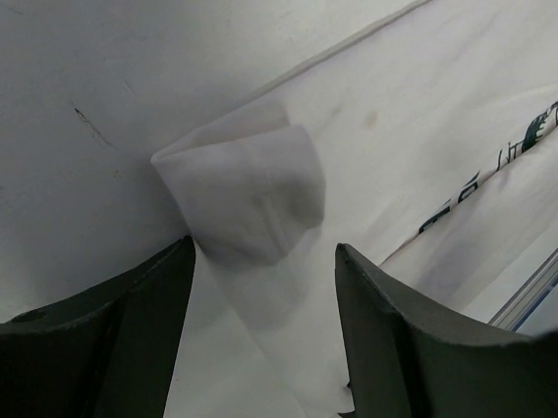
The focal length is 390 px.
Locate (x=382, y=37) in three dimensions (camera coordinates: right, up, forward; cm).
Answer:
(4.4, 7.3, 16.3)

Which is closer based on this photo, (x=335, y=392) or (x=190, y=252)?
(x=190, y=252)

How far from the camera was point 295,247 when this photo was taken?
0.602 ft

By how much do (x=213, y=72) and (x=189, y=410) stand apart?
16.3 cm

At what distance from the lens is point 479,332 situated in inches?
2.67

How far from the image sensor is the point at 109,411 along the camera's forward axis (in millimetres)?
80

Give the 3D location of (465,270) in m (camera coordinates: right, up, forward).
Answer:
(0.148, -0.049, 0.306)

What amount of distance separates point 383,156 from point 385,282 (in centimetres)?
10.5

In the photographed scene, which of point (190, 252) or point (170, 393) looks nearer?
point (190, 252)

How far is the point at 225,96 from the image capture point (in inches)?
5.29

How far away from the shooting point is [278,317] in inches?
7.90

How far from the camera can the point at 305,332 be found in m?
0.22

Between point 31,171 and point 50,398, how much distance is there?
72mm

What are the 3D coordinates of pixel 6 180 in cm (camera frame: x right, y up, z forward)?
(-7.7, 0.8, 10.7)

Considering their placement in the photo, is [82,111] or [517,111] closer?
[82,111]

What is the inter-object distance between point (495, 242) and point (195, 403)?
0.26 m

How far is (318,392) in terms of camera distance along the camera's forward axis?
0.26 m

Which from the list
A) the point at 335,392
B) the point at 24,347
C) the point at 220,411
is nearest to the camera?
the point at 24,347

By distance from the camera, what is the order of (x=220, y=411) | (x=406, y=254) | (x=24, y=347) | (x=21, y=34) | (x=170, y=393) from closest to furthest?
(x=24, y=347)
(x=21, y=34)
(x=170, y=393)
(x=220, y=411)
(x=406, y=254)

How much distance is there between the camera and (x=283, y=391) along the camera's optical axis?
0.776 feet

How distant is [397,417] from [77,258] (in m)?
0.11

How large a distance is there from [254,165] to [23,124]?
0.250 ft

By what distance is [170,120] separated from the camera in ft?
0.42
